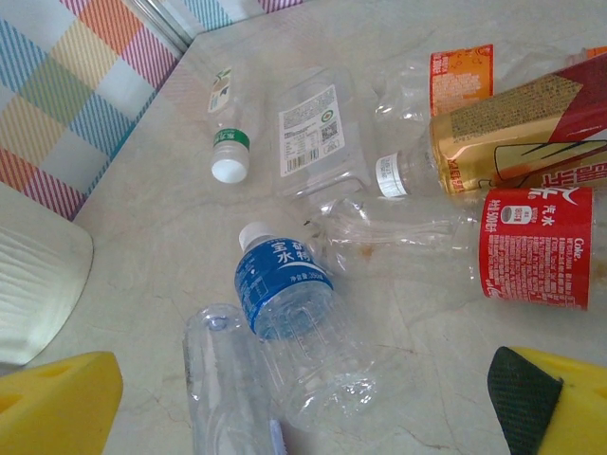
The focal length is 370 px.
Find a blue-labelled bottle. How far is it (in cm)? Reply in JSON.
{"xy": [285, 289], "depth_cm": 24.2}
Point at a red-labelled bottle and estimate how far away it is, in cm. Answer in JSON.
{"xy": [536, 246], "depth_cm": 17.3}
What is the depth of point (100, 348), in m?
0.425
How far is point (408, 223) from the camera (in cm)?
25.2
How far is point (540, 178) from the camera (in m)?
0.209
